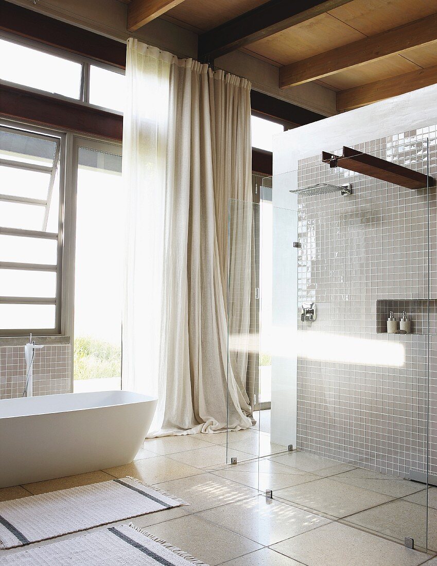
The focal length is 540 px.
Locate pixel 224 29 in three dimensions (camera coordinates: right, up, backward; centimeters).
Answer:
(5, 235, -497)

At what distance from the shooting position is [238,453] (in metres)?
3.74

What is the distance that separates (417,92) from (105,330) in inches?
121

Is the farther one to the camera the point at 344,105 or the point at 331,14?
the point at 344,105

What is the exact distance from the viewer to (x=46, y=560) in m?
2.30

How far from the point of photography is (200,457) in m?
3.94

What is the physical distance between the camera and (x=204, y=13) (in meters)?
4.83

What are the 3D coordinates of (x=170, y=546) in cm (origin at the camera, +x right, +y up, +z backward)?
(-22, -120, -243)

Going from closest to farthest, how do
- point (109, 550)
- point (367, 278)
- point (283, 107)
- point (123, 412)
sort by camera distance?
point (109, 550)
point (367, 278)
point (123, 412)
point (283, 107)

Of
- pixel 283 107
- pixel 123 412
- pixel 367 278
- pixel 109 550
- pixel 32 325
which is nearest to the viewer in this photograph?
pixel 109 550

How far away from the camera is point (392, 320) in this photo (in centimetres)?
269

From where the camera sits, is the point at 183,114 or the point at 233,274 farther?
the point at 183,114

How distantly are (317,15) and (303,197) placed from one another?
2112mm

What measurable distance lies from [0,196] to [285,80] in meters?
3.30

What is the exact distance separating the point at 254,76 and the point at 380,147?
2.53 metres

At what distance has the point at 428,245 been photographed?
2562 mm

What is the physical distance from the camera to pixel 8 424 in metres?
3.06

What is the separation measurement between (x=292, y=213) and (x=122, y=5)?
2.71 metres

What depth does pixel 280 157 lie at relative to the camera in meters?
4.42

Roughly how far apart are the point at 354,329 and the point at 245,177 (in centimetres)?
287

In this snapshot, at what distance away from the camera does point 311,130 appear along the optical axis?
166 inches

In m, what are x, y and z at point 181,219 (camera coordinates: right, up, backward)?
(-0.33, 0.57, -4.84)

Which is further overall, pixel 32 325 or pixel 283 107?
pixel 283 107
